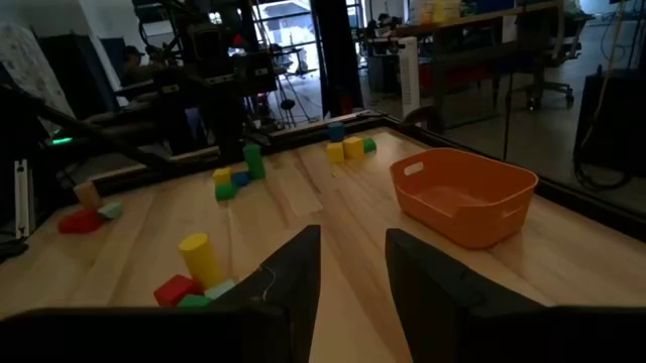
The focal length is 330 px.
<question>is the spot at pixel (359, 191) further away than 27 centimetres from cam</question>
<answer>Yep</answer>
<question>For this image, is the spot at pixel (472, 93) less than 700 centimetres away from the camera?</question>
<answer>Yep</answer>
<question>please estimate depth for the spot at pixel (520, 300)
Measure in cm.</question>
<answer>About 6.0 centimetres</answer>
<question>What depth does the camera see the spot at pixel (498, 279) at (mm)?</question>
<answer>About 302 millimetres</answer>
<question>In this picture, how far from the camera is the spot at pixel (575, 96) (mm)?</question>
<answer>About 3485 millimetres</answer>
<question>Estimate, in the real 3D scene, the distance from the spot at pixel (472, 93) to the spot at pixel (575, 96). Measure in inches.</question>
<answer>About 41.1 inches</answer>
